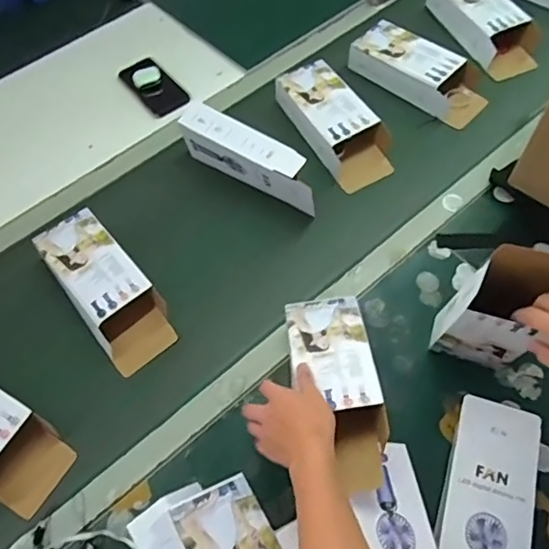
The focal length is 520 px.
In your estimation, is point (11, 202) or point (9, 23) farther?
point (9, 23)

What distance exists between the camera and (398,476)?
23.48 inches

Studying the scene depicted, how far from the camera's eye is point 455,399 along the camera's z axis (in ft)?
2.281

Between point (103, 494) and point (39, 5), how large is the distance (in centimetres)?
224.0

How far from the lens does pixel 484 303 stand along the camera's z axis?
21.55 inches

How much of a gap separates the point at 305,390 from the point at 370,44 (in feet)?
2.163

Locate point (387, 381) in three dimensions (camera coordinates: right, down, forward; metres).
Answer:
(0.149, 0.141, 0.693)

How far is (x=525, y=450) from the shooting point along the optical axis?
24.15 inches

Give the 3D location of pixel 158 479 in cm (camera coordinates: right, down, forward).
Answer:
(-14.8, 26.2, 66.7)

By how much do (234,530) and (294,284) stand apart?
0.590 metres

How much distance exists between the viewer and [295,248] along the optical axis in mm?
1031

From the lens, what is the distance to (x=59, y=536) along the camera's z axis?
0.628m

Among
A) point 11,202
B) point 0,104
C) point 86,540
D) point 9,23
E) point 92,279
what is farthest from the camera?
point 9,23

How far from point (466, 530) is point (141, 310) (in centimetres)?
48.8

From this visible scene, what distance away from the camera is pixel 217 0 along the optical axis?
1.183 meters

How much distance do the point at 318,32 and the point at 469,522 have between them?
34.49 inches

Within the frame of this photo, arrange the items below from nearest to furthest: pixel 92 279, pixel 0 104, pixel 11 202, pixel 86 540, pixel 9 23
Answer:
pixel 86 540, pixel 92 279, pixel 11 202, pixel 0 104, pixel 9 23

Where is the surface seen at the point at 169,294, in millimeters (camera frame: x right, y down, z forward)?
(-207, 39, 1031)

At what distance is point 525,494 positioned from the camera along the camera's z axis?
0.594m

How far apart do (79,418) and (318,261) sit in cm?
52.8

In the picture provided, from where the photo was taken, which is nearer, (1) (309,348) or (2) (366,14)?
(1) (309,348)

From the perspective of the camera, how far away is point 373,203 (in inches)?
39.56

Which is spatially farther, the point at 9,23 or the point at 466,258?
the point at 9,23
